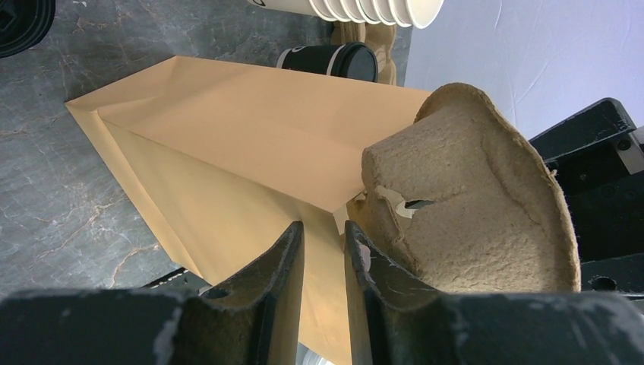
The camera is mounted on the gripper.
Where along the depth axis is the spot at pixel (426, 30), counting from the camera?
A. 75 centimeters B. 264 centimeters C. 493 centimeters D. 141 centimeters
A
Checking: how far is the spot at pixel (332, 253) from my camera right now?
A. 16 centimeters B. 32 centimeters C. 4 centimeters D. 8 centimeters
A
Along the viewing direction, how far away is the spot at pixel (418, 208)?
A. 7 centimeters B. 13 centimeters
B
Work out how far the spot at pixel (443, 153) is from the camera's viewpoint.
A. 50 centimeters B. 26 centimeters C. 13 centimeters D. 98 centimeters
C
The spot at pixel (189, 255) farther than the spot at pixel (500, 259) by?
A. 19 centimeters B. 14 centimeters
A
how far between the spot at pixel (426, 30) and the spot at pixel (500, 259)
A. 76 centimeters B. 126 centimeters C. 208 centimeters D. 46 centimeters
A
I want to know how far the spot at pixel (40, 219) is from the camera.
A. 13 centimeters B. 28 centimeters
B
